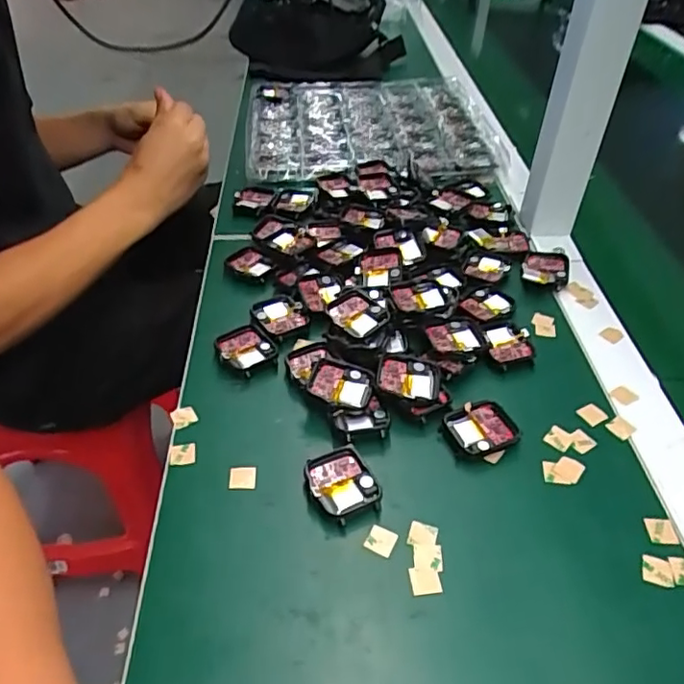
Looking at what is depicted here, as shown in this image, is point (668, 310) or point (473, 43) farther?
point (473, 43)

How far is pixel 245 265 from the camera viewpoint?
512mm

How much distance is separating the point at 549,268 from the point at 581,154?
0.335 feet

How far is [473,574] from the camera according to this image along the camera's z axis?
32.1cm

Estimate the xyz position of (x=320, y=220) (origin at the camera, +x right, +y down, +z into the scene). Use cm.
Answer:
(-2.0, -11.5, 56.1)

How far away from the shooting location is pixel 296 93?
77.2cm

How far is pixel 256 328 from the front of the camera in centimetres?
45.3

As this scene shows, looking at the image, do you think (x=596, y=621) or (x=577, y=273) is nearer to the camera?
(x=596, y=621)

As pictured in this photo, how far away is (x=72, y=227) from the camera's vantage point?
1.800ft

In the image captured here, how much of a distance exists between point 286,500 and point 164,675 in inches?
4.34

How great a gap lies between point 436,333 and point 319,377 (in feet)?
0.322

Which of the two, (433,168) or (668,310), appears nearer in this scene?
(433,168)

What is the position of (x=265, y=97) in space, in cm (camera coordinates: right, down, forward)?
(-10.0, -32.0, 77.8)

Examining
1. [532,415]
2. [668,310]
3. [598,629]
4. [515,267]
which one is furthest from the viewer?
[668,310]

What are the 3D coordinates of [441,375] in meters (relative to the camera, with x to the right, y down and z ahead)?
(0.069, 0.023, 0.413)

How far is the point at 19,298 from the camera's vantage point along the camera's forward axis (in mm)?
509

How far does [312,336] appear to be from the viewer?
450 mm

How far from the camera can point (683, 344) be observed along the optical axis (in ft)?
2.659

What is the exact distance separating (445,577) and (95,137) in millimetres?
703

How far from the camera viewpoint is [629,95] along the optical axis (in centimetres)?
129.1

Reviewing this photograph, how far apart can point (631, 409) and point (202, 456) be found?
0.955 feet

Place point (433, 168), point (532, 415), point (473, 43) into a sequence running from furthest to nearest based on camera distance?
point (473, 43)
point (433, 168)
point (532, 415)

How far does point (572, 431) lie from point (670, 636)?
0.132 meters
